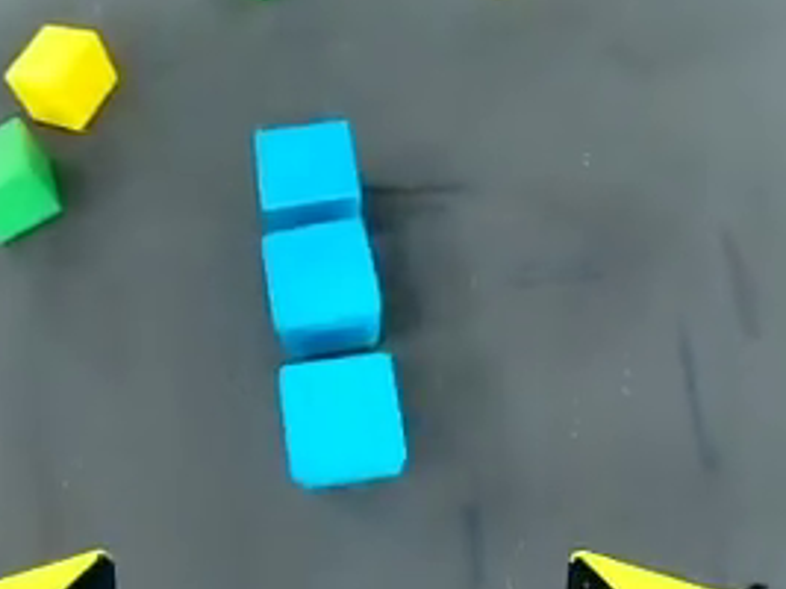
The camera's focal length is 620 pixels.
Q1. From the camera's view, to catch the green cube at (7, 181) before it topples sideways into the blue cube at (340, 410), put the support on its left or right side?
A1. right

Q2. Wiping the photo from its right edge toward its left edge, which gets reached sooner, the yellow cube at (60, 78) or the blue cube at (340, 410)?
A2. the blue cube

